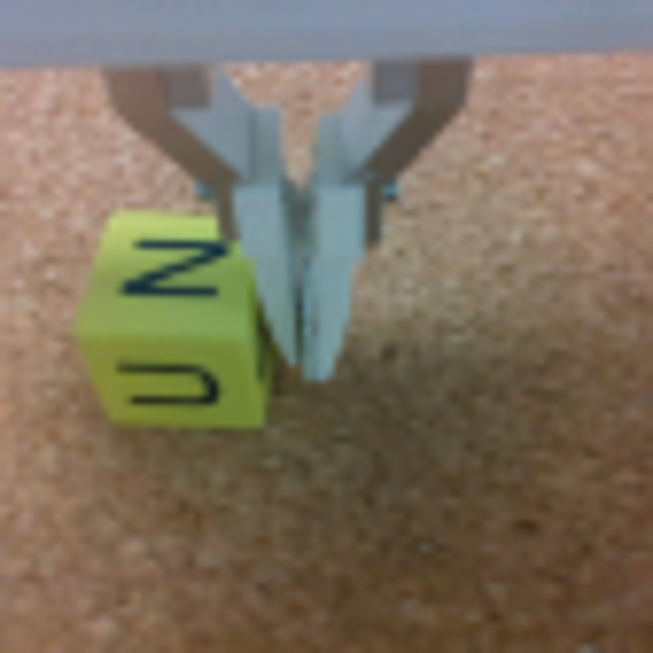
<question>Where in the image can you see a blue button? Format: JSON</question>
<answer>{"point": null}</answer>
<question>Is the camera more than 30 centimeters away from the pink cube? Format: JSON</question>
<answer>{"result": null}</answer>
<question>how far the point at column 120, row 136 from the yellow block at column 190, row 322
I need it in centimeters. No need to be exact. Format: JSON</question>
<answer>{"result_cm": 10}</answer>
